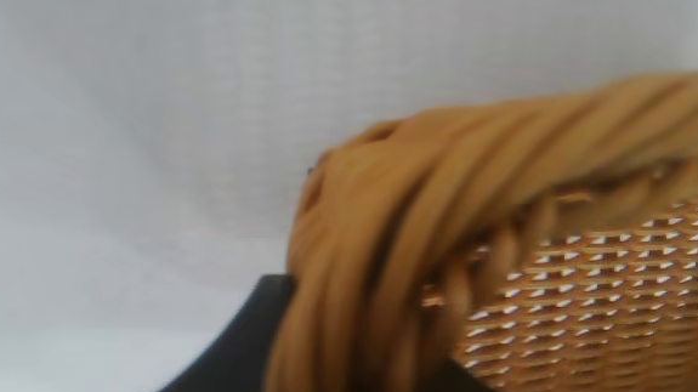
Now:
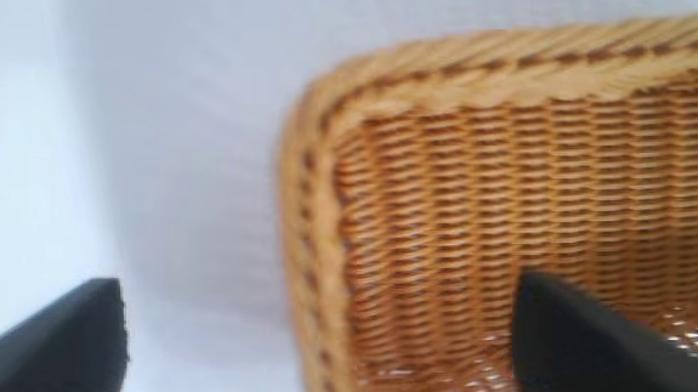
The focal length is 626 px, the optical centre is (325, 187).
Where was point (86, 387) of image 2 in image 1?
on the gripper
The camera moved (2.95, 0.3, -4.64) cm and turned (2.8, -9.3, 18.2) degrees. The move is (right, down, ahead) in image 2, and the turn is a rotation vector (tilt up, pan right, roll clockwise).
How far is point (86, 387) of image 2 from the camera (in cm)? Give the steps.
Same point in image 1: it moves with the camera, so can't triangulate
Depth by eye ≈ 10.6 cm
